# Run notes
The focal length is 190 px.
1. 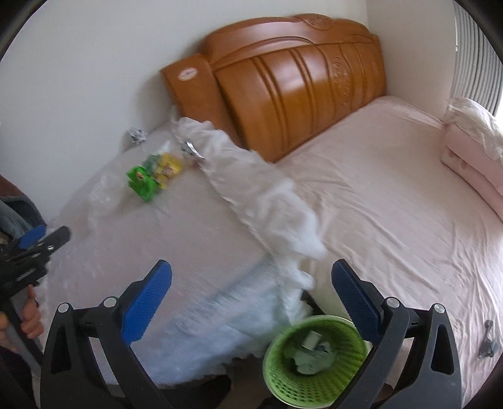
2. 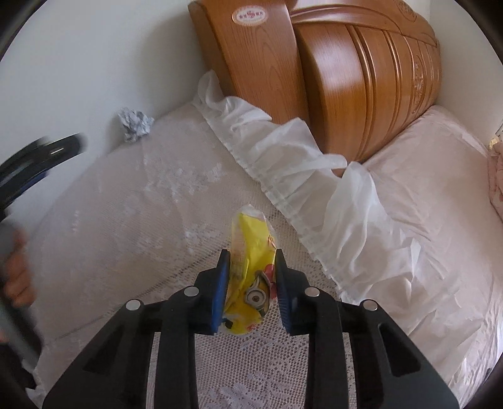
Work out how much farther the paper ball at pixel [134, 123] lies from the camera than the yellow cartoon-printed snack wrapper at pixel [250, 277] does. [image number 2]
6.3 inches.
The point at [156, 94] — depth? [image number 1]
20.3 inches.
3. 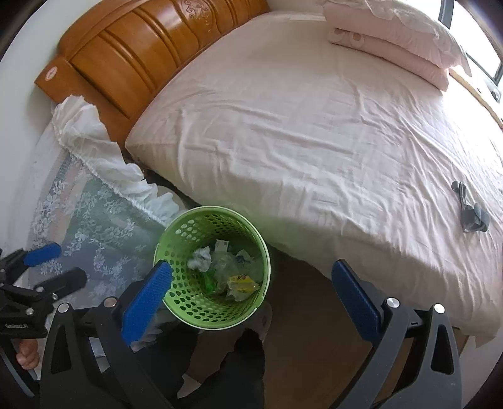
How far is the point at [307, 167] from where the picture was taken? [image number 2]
6.8 inches.
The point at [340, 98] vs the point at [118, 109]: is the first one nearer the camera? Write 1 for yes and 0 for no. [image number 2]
0
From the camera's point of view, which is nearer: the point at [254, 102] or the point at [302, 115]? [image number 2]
The point at [254, 102].
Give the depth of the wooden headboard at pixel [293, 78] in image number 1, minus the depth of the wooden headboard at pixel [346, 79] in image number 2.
12.8 inches.
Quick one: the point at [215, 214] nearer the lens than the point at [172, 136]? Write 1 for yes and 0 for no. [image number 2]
1
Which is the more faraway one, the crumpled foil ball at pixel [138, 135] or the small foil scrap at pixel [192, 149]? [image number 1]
The crumpled foil ball.
